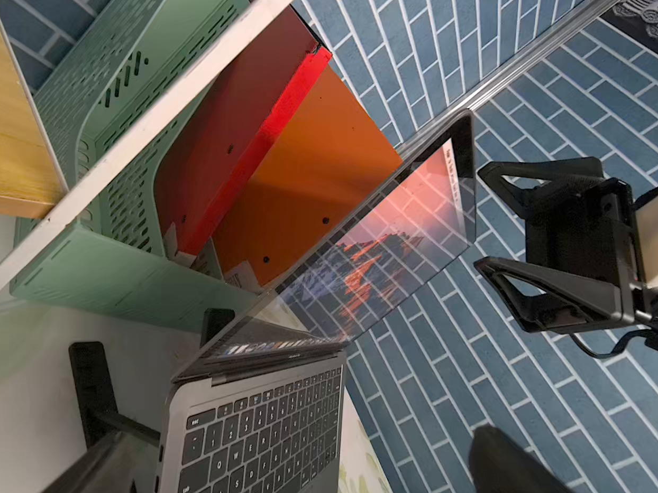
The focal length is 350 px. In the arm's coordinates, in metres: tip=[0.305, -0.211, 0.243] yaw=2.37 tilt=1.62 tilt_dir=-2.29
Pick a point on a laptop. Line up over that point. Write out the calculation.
Laptop: at (248, 454)
Where the gripper would land: below the picture
Offset right in the picture ≈ 0.085 m
Offset up in the picture ≈ 0.099 m
Picture right, in the arm's axes = (cos(yaw), sin(yaw)) = (cos(2.37), sin(2.37)) = (-0.717, 0.697)
Picture up, in the arm's axes = (-sin(yaw), cos(yaw)) = (-0.697, -0.717)
Move = offset right × picture right + offset up × picture up = 0.085 × (-0.717, 0.697) + 0.099 × (-0.697, -0.717) = (-0.130, -0.012) m
Goal = tip + move = (0.305, -0.211) + (-0.130, -0.012) = (0.175, -0.223) m
Length of the move = √((-0.130)² + (-0.012)²) = 0.131 m
Lined up before moving (within 0.02 m)? 0.131 ≥ 0.02, so no
